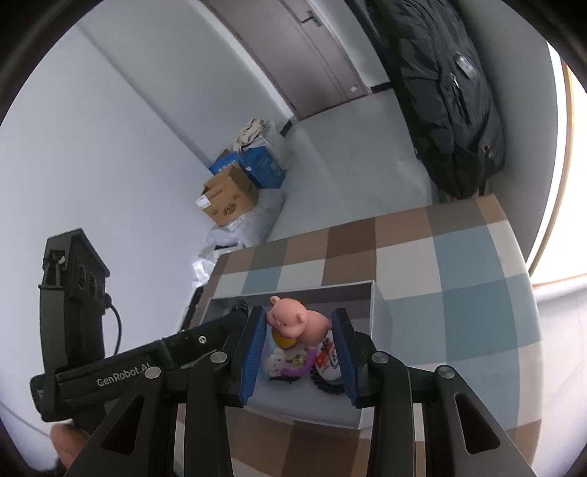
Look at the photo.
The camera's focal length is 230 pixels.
Q: distance between the white-and-purple charm located at (x=289, y=361) and the spot at pixel (x=313, y=288)? Measure in centimetres. Answer in JSON.
A: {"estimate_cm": 8.6}
Q: Measure the pink pig located at (x=297, y=321) to the tray located at (x=378, y=305), straight line. Measure in centimetres. Answer in JSON.
A: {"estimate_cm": 6.3}
Q: Camera-to-spot at pixel (x=313, y=288) range? Measure in centimetres. Answer in JSON.
A: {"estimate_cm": 16.8}
Q: What's the camera depth reading for the pink pig located at (x=297, y=321)? Measure in centimetres. Answer in JSON.
A: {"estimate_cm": 10.7}
Q: Is the white-and-purple charm located at (x=289, y=361) set back farther from the camera than the tray located at (x=378, y=305)? Answer in JSON.
A: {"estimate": true}
Q: Taking 20 cm as the threshold, is the spot at pixel (x=320, y=243) beyond it from the camera? Answer in JSON.
A: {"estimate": true}
Q: Find the distance between the spot at pixel (x=245, y=65) and the camera. Measure in centimetres. Answer in JSON.
A: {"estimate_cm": 163.8}
